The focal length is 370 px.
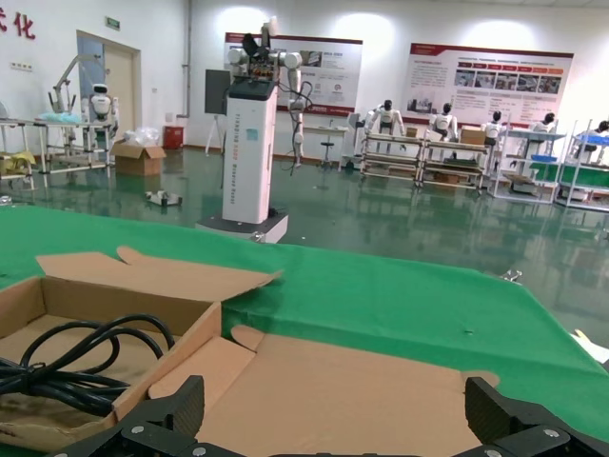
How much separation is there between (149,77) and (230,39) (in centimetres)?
156.3

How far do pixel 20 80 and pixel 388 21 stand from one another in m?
5.376

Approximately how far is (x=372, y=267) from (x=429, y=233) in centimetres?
318.5

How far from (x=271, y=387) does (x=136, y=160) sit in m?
5.535

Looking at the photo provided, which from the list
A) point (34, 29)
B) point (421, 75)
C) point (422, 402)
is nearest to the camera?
point (422, 402)

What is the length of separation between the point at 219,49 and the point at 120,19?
1.610 metres

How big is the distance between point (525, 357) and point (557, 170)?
5.690 metres

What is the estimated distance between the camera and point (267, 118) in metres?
2.442

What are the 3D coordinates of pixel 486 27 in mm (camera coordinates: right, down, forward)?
(2781, -3145, 5693)

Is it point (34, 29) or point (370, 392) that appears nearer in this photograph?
point (370, 392)

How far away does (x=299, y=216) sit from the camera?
392.8 centimetres

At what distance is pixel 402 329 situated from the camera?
513 millimetres

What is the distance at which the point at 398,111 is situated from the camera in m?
6.150

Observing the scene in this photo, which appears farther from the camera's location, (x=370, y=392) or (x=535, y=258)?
(x=535, y=258)

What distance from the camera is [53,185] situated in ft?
14.097

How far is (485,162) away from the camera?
5.643 m

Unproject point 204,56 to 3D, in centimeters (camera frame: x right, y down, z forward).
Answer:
(-186.9, -317.6, 675.6)

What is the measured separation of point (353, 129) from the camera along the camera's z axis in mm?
6399

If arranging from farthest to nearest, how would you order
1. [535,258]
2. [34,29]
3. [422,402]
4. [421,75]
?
[421,75], [34,29], [535,258], [422,402]

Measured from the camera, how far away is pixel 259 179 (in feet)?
8.417

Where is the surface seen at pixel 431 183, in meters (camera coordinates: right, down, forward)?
(2.001, -0.762, 5.967)

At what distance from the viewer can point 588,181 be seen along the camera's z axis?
190.87 inches

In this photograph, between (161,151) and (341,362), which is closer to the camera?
(341,362)
